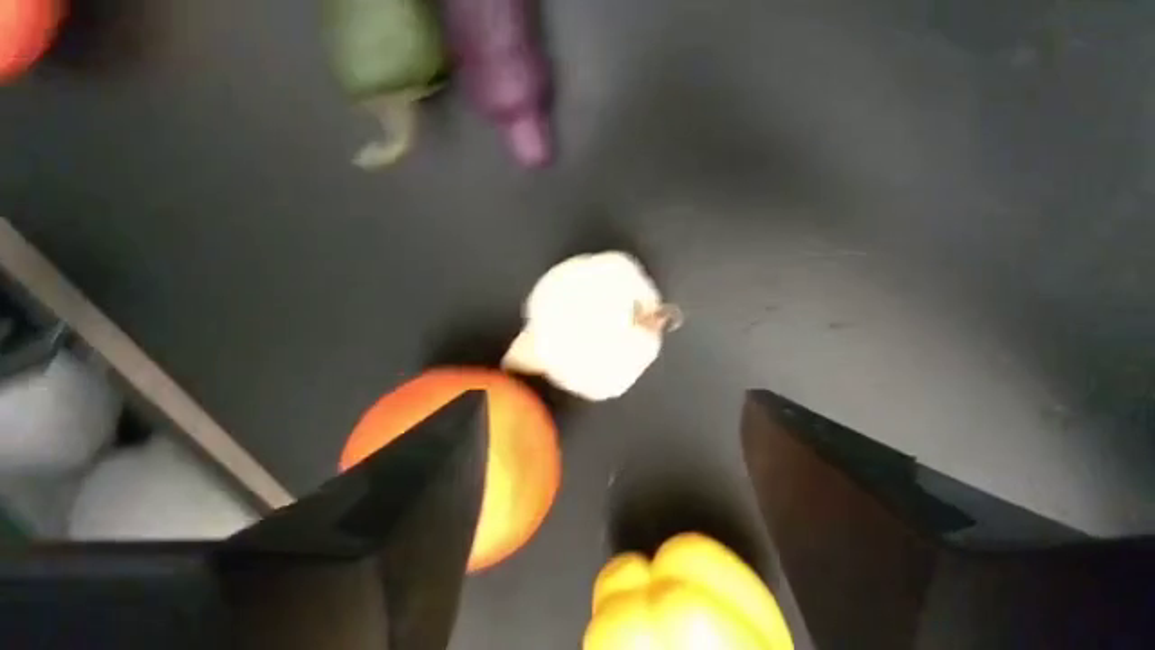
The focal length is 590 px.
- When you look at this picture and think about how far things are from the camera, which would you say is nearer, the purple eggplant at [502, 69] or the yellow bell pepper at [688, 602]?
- The purple eggplant.
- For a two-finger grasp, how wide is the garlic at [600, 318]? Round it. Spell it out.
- Four centimetres.
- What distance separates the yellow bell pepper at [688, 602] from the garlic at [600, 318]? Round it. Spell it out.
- Ten centimetres.
